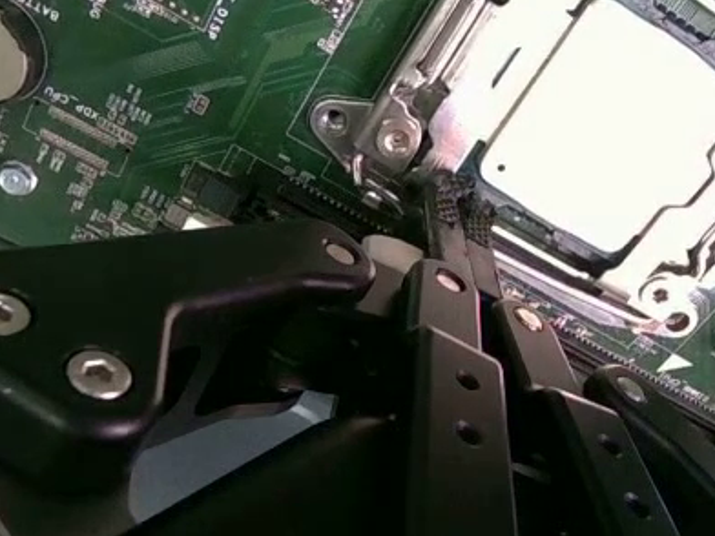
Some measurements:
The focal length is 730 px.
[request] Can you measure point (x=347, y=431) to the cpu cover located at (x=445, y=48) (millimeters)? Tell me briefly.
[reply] Straight line: 80 millimeters.
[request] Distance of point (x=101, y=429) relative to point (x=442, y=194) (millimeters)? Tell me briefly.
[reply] Straight line: 91 millimeters.
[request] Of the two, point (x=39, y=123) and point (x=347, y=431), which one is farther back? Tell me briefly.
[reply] That's point (x=39, y=123).
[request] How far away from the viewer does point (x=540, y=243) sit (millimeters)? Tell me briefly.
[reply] Approximately 159 millimeters.
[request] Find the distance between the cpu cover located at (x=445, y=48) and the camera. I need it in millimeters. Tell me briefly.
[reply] 136 millimeters.
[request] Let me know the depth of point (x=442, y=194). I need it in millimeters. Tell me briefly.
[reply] It's about 144 millimeters away.
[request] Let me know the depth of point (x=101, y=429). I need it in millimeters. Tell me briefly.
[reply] Around 69 millimeters.
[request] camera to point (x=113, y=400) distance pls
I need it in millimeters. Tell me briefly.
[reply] 72 millimeters, roughly.
